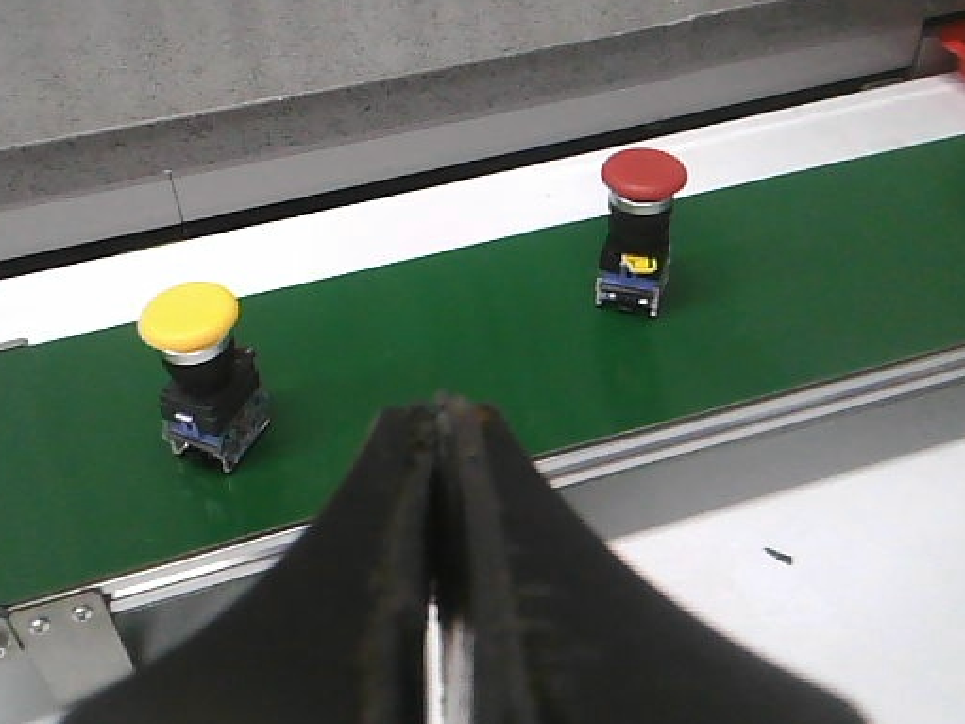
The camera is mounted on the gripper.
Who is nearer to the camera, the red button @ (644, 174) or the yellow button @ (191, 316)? The yellow button.
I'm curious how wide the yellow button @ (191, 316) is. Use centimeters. 3.7 cm.
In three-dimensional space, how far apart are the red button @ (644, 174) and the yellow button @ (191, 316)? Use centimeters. 20.4 cm.
